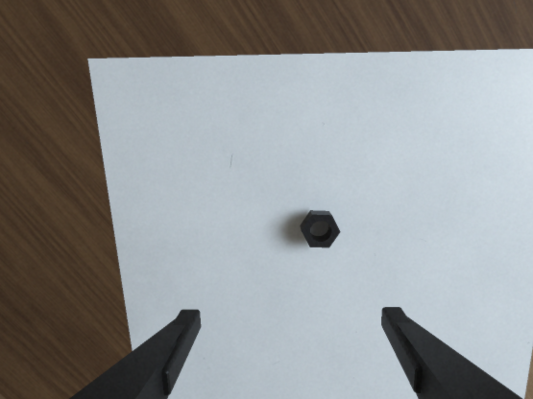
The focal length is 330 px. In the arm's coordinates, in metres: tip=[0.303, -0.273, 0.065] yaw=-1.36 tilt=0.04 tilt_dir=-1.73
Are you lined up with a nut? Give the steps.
Nut: at (324, 238)
Spot straight below the gripper: (283, 233)
Error right in the image ~ 0.031 m
Error up in the image ~ -0.003 m
Image right, in the arm's axes = (cos(yaw), sin(yaw)) = (cos(-1.36), sin(-1.36)) = (0.209, -0.978)
Image up, in the arm's axes = (-sin(yaw), cos(yaw)) = (0.978, 0.209)
Move = error right * image right + error up * image up = 0.031 * (0.209, -0.978) + (-0.003) * (0.978, 0.209) = (0.004, -0.031) m
New position = tip + move = (0.303, -0.273) + (0.004, -0.031) = (0.307, -0.304) m
Distance to move = sqrt(0.004**2 + (-0.031)**2) = 0.031 m
Lined up (within 0.02 m)? 0.031 >= 0.02, so no
